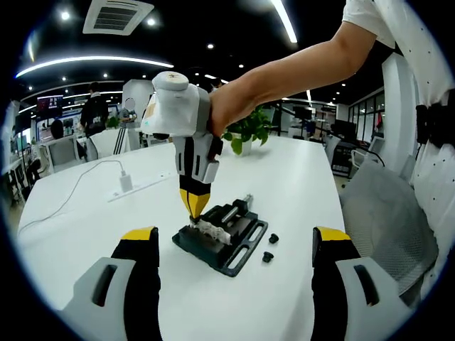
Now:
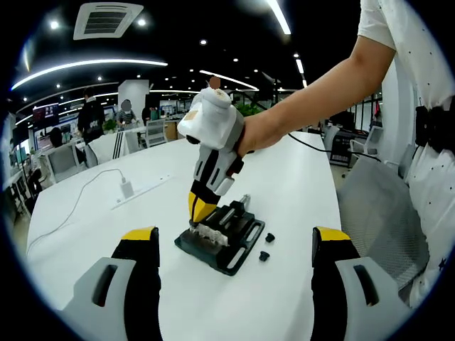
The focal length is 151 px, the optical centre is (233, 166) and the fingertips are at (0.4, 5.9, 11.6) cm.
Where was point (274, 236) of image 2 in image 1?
[278, 237]
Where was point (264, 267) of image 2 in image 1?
[267, 268]
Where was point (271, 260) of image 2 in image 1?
[275, 261]
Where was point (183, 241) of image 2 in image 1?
[181, 237]
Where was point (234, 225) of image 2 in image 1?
[236, 224]
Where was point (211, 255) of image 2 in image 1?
[212, 253]
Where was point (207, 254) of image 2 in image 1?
[208, 253]
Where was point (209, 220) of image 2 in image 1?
[211, 217]
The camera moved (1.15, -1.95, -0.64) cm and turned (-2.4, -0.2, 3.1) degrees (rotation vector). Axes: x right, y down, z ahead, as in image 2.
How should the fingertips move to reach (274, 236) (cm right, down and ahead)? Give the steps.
In image 1: (278, 237)
Lens distortion: too large to triangulate
Estimated depth ≈ 26.8 cm
Right of the camera ≈ 8.3 cm
Down from the camera ≈ 14.0 cm
Offset = (right, down, depth) - fingertips = (8.3, 14.0, 26.8) - (0.4, 5.9, 11.6) = (7.9, 8.1, 15.2) cm
Would closing now pinch that exact spot? no
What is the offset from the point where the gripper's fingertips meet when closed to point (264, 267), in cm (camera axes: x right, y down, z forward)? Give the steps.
In image 1: (267, 268)
Lens distortion: too large to triangulate
Estimated depth ≈ 21.2 cm
Right of the camera ≈ 5.3 cm
Down from the camera ≈ 17.4 cm
Offset = (right, down, depth) - fingertips = (5.3, 17.4, 21.2) - (0.4, 5.9, 11.6) = (4.9, 11.5, 9.6) cm
Would closing now pinch that exact spot? no
